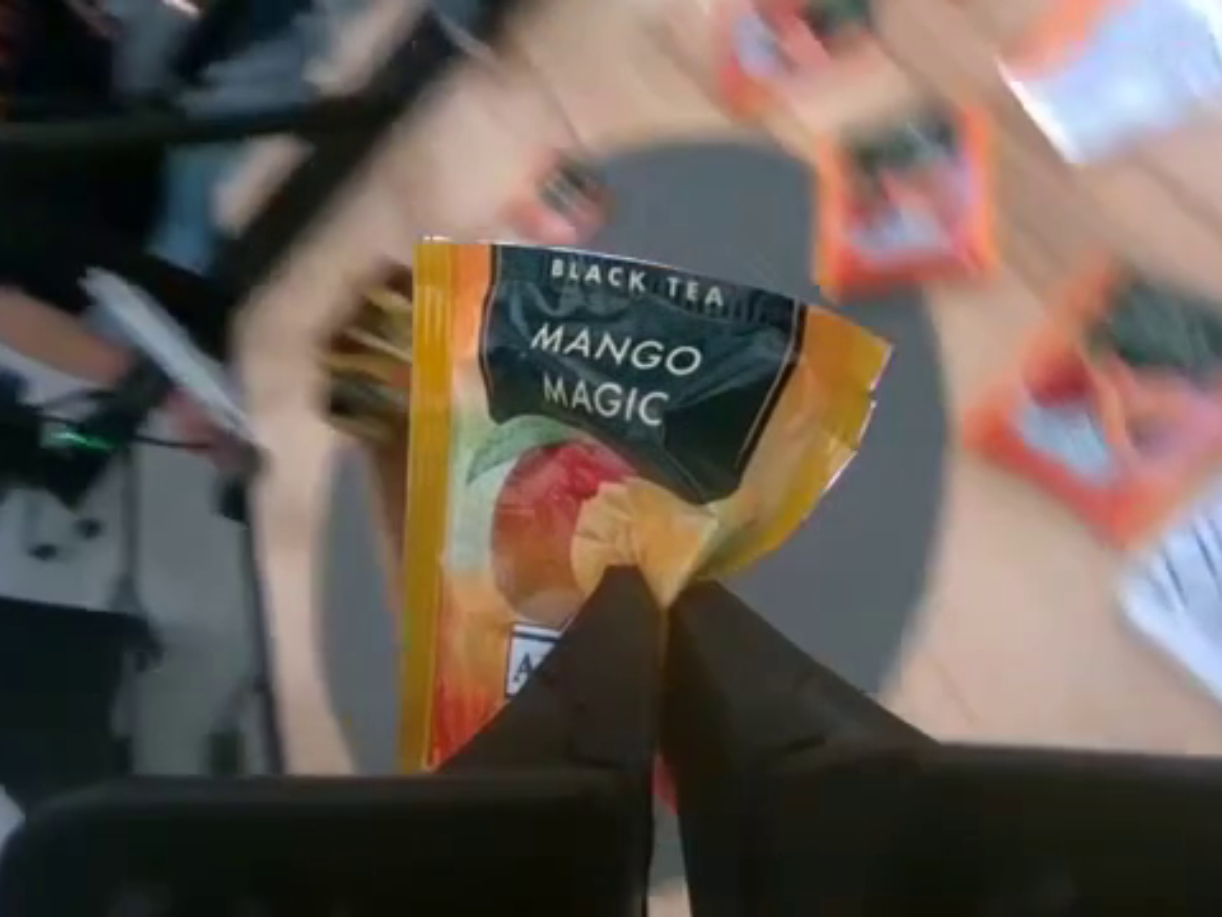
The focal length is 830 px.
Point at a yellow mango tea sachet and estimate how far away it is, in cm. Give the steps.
Position in the image: (640, 393)
Edge pixels: (409, 503), (803, 519)
Apparent size = sqrt((803 - 409)^2 + (519 - 503)^2) = 394 px
Physical size ≈ 5.6 cm
Distance = focal length * physical size / apparent size = 830 * 5.6 / 394 = 11.8 cm
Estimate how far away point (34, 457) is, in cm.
75.3
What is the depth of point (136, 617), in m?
2.470
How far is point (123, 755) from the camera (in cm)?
220.9
